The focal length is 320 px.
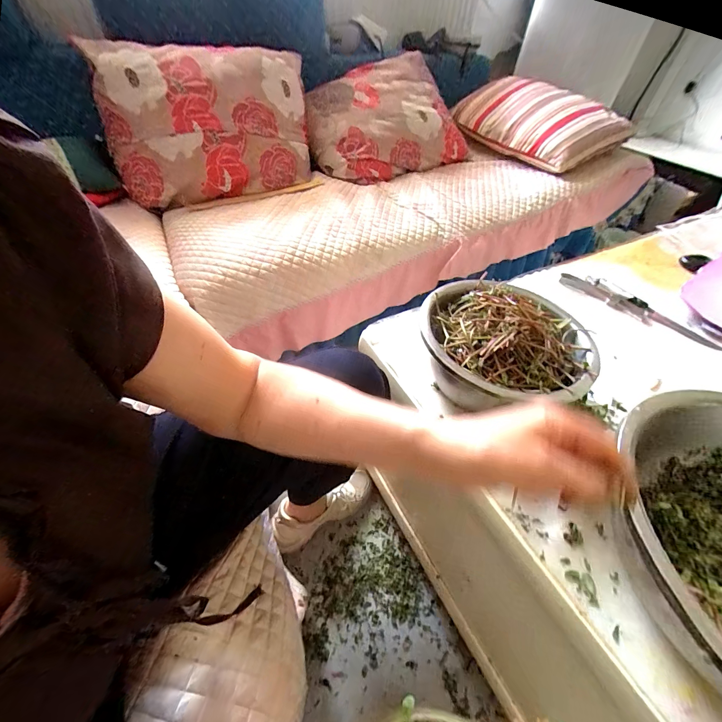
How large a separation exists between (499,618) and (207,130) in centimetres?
144.7

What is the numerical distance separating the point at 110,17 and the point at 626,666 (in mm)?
1726

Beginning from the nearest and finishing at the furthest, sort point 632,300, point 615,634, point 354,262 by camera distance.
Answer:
point 615,634 < point 632,300 < point 354,262

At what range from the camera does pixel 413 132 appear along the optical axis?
51.85 inches

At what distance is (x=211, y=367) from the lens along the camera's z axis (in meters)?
0.26

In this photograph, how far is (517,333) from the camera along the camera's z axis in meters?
0.40

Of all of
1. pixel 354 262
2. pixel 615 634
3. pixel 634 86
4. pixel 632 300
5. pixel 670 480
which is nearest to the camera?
pixel 615 634

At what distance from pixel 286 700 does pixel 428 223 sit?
1.08 m

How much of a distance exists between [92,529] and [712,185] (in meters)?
2.13

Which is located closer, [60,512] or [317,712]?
[60,512]

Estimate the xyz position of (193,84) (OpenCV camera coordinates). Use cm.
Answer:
(-49.5, -81.8, 95.2)

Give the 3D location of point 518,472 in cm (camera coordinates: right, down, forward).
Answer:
(11.1, 7.9, 22.7)

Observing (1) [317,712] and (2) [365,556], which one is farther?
(2) [365,556]

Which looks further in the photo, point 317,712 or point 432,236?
point 432,236

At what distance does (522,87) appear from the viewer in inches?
53.10

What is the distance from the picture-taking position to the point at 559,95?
4.004ft

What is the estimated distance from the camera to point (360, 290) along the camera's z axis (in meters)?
0.92

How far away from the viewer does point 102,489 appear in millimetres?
206

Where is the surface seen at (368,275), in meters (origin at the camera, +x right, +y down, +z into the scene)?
(0.022, -0.245, 0.920)

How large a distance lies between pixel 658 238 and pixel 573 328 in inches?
30.56

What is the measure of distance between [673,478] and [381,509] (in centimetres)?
56.3

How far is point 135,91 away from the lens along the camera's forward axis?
0.89 metres

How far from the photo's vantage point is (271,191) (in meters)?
1.08
